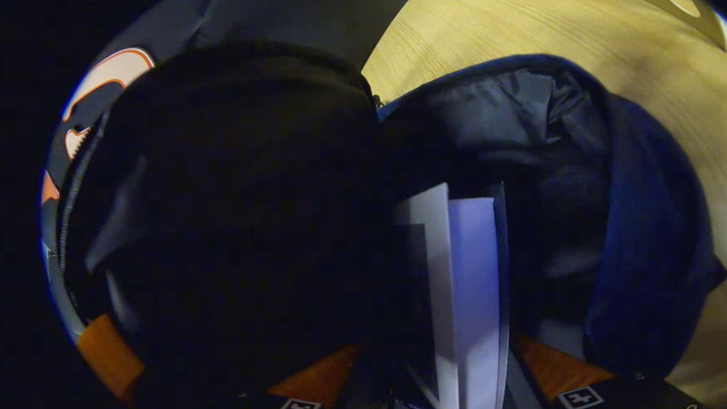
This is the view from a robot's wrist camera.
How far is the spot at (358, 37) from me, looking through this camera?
I'd say 41.2cm.
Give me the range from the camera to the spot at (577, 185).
I'd estimate 11.9cm.
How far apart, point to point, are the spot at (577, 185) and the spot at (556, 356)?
About 11.3cm, straight-line.
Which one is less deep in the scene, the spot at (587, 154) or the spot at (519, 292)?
The closer one is the spot at (587, 154).
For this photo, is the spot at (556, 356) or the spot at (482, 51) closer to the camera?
The spot at (556, 356) is nearer.
